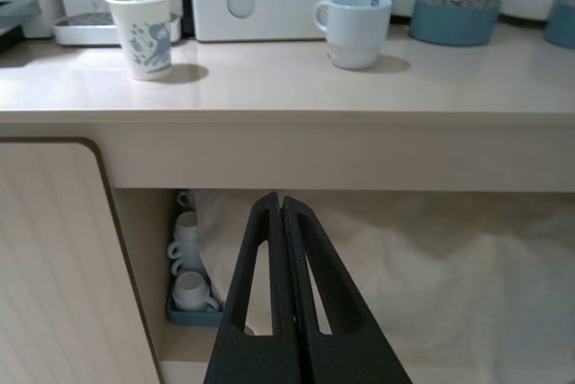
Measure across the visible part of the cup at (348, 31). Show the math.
True span ~ 7.8 cm
Opposite edges: (324, 31), (387, 31)
Apparent span = 387 - 324 = 63 px
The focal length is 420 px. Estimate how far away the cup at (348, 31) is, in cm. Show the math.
Distance = focal length * true span / apparent span = 420 * 7.8 / 63 = 52.0 cm
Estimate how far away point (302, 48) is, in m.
0.617
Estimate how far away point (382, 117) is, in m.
0.449
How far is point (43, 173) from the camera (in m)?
0.503
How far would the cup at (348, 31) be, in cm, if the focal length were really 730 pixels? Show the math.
Distance = focal length * true span / apparent span = 730 * 7.8 / 63 = 90.4 cm
